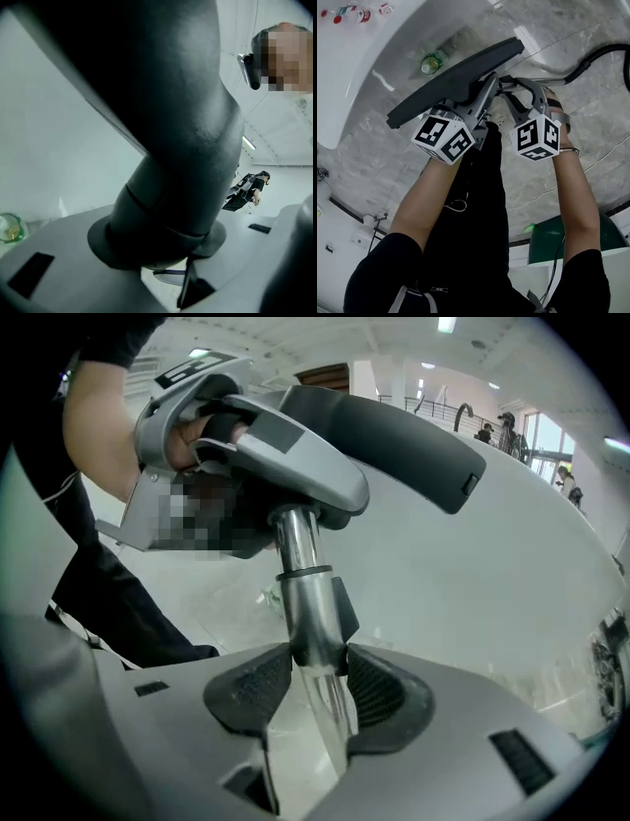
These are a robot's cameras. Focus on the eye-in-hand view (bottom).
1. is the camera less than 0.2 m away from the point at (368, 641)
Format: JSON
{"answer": false}
